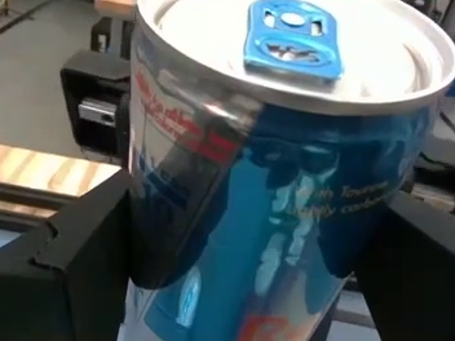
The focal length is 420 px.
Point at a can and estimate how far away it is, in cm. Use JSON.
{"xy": [292, 70], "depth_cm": 6.0}
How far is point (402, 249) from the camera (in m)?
0.076
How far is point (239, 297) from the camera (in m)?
0.074
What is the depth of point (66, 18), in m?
3.886
